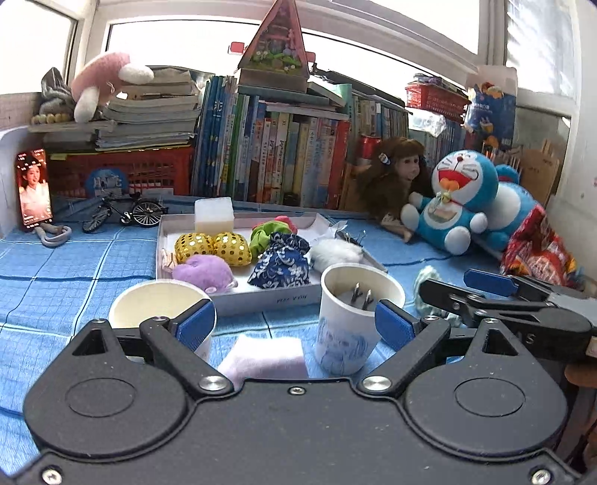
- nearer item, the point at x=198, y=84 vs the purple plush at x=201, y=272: the purple plush at x=201, y=272
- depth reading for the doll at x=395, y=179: 0.617 m
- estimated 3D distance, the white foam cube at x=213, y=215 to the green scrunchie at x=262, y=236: 0.084 m
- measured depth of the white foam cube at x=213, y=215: 0.407 m
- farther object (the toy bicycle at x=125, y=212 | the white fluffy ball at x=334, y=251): the toy bicycle
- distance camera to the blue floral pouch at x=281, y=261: 0.347 m
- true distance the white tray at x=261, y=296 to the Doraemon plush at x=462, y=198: 0.463 m
